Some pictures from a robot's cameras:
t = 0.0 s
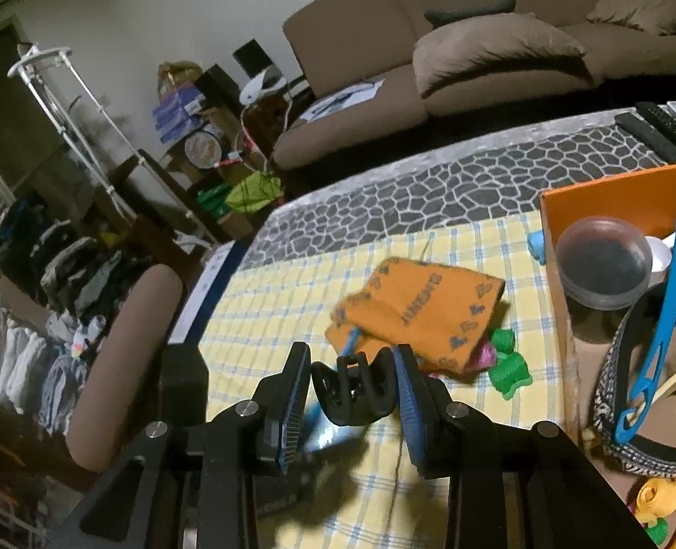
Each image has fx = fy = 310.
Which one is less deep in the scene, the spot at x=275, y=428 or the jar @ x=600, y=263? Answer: The spot at x=275, y=428, it seems.
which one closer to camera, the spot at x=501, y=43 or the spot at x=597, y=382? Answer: Closer: the spot at x=597, y=382
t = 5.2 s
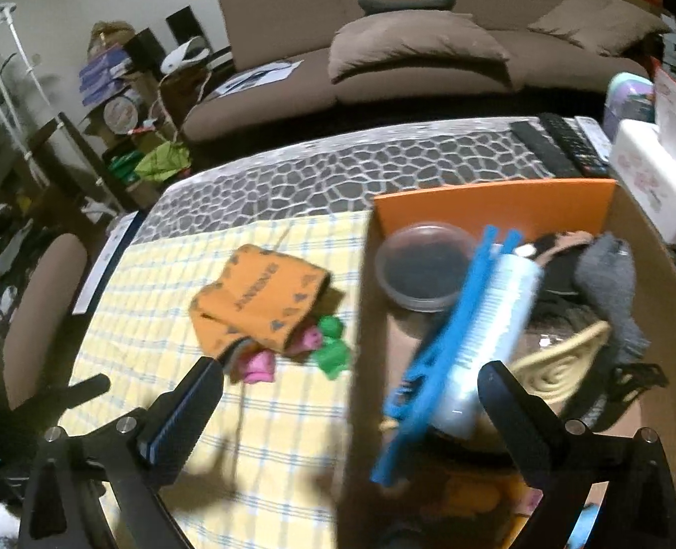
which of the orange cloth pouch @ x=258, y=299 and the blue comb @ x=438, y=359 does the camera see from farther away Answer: The orange cloth pouch, by depth.
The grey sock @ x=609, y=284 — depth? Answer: 155 mm.
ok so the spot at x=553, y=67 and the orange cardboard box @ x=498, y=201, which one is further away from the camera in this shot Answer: My answer is the spot at x=553, y=67.
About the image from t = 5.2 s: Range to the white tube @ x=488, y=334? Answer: The white tube @ x=488, y=334 sits about 170 mm away.
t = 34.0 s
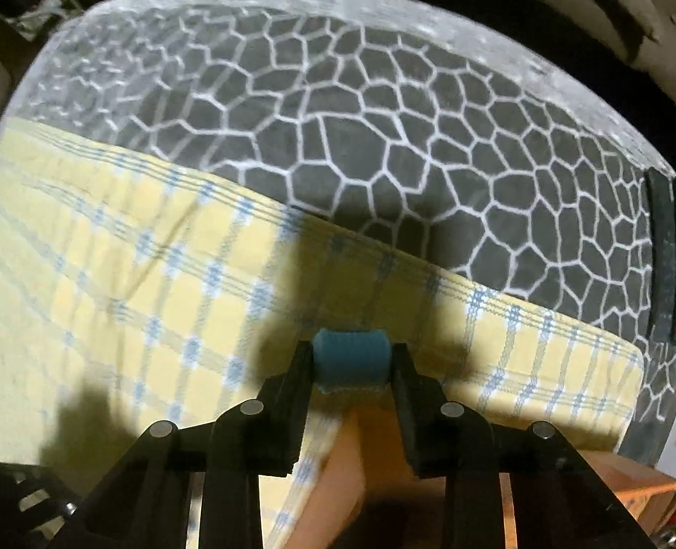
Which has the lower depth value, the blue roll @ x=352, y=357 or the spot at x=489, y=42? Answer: The blue roll @ x=352, y=357, it seems.
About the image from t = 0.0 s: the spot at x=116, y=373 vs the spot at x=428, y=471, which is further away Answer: The spot at x=116, y=373 sits farther back.
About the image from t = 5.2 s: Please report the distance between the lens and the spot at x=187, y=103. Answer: Approximately 998 mm.
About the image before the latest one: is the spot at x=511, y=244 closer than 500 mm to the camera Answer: Yes
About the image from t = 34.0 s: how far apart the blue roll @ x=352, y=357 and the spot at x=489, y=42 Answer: It comes to 270 mm.
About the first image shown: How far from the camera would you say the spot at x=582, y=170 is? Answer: Somewhere near 291 mm.
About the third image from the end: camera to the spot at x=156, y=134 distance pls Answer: That's 1526 mm.
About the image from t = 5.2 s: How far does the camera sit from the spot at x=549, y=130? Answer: 384 mm, roughly.
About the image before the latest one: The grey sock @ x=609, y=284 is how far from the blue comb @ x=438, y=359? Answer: Somewhere around 138 mm.
